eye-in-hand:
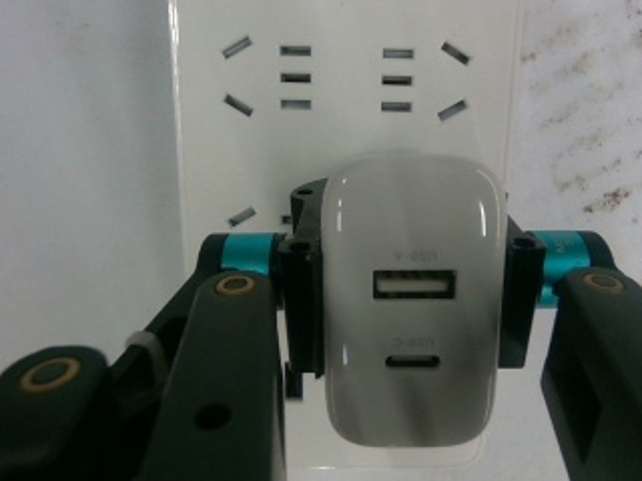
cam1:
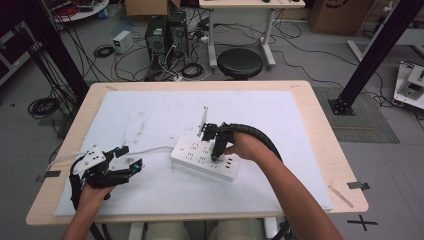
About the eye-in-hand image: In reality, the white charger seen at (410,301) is 1.3 inches wide.
